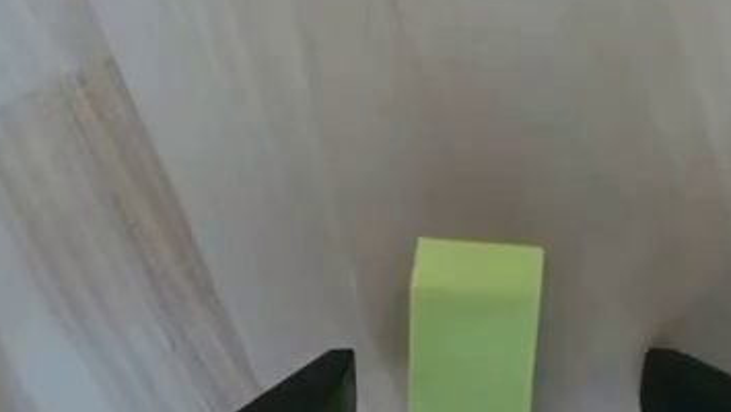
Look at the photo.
**Question:** Give the depth of point column 521, row 223 relative to the camera. Report lengths in cm. Format: JSON
**Answer:** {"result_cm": 10.5}

**Question:** Compute the norm of the vector from point column 521, row 223 to point column 550, row 27. Report lengths in cm. Format: JSON
**Answer:** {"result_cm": 3.0}

**Question:** depth of point column 550, row 27
Report lengths in cm. Format: JSON
**Answer:** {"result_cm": 9.8}

**Question:** Let me know the depth of point column 184, row 79. Report lengths in cm. Format: JSON
**Answer:** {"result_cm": 11.8}

**Question:** Estimate the distance from the camera to point column 44, row 62. Report lengths in cm. Format: JSON
**Answer:** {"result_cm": 12.6}

